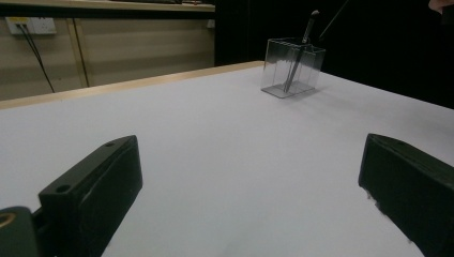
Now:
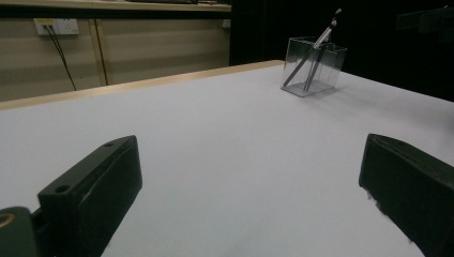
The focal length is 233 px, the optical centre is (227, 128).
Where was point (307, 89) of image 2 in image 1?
[287, 90]
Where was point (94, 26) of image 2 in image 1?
[73, 25]
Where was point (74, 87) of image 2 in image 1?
[52, 89]
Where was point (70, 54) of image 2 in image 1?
[46, 54]
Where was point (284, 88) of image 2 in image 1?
[264, 89]
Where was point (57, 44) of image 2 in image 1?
[32, 44]
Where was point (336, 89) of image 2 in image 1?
[316, 90]
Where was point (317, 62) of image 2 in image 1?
[296, 63]
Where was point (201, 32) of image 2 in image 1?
[186, 32]
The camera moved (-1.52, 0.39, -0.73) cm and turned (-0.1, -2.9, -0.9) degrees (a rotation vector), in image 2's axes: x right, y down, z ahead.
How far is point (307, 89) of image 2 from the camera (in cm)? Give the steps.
Match in image 1: (287, 90)
Lens distortion: small
With the camera's turn undone = (287, 90) rotated by (0.1, 2.9, 0.9) degrees = (300, 90)
Shift in x = 300 − 307 = -7 px, too small to triangulate
Depth by eye ≈ 45.2 cm
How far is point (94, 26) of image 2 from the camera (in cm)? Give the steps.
Match in image 1: (73, 25)
Lens distortion: small
With the camera's turn undone = (73, 25) rotated by (0.1, 2.9, 0.9) degrees = (91, 25)
Shift in x = 91 − 94 = -3 px, too small to triangulate
Depth by eye ≈ 127.0 cm
